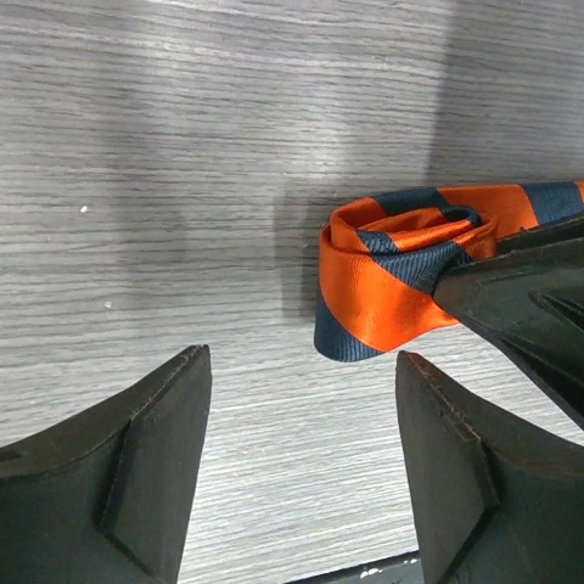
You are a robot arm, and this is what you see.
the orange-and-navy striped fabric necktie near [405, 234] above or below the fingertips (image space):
above
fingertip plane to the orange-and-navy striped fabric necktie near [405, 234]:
3 cm
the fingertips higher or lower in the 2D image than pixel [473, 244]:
lower
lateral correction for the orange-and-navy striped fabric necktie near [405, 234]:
right
